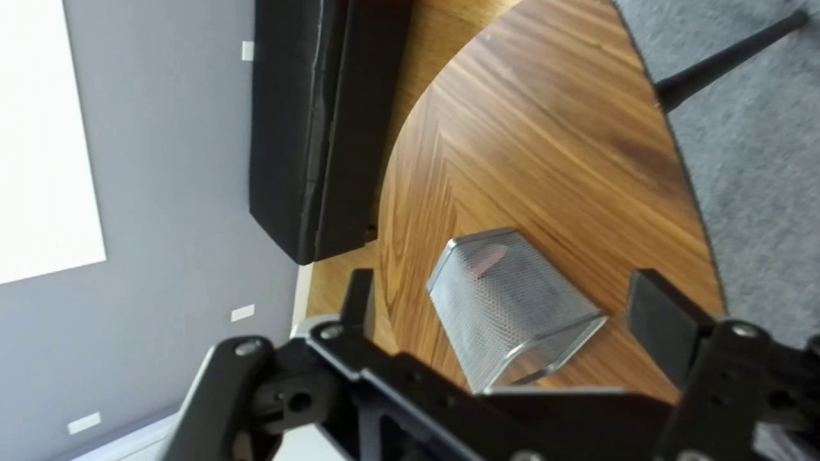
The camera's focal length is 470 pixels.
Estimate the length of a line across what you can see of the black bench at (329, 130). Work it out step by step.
Physical size ~ 59.5 cm
Edge pixels: (251, 127), (386, 133)
Apparent size = sqrt((386 - 251)**2 + (133 - 127)**2) = 135 px
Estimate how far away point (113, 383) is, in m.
2.450
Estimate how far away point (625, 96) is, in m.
0.311
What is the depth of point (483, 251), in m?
0.379
